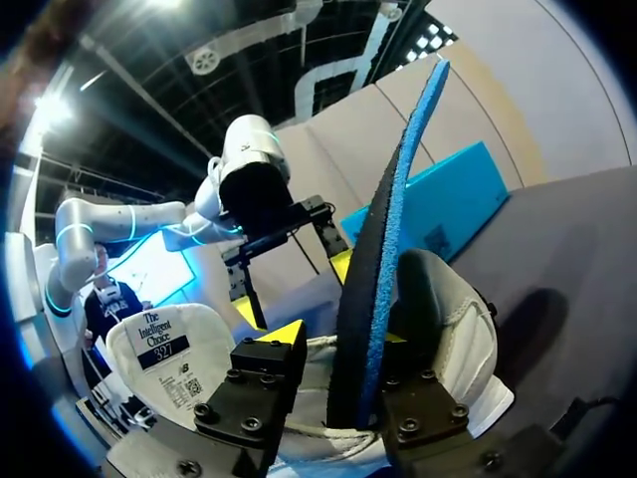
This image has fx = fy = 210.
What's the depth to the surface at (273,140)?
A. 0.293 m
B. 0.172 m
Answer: A
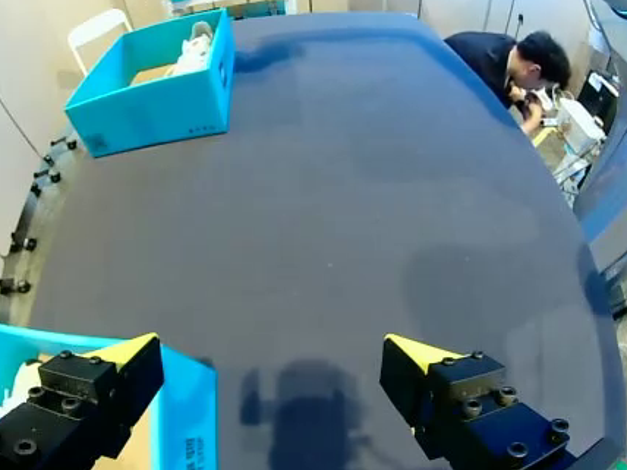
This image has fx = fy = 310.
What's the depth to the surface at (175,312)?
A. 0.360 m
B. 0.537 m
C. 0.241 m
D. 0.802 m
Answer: A
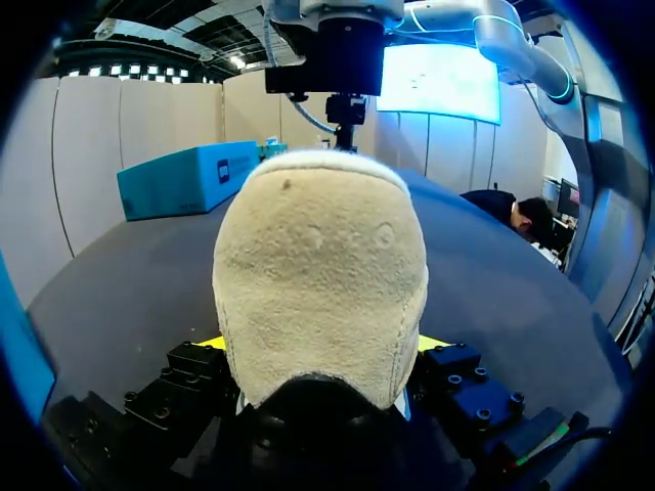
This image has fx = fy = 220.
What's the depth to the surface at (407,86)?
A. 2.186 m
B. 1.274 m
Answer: B
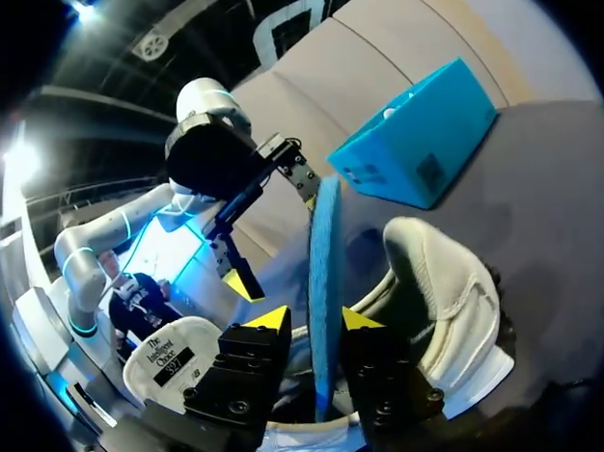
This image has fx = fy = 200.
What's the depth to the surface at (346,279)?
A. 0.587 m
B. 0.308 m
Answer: B
